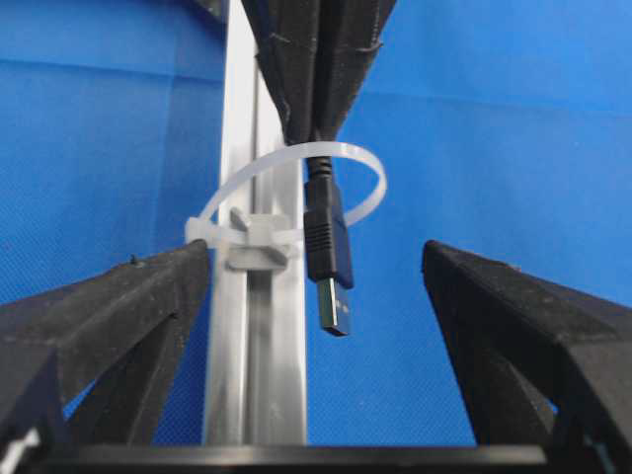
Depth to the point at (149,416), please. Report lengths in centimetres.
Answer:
It's 12.3 centimetres away.
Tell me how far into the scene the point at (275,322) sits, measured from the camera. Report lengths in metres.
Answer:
That's 0.200 metres.
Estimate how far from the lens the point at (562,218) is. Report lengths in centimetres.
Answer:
26.6 centimetres from the camera.
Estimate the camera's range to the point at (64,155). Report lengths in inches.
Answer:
About 9.5 inches from the camera.
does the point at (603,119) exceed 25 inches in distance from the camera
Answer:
no
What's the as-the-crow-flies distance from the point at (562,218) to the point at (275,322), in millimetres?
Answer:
It's about 140 millimetres.
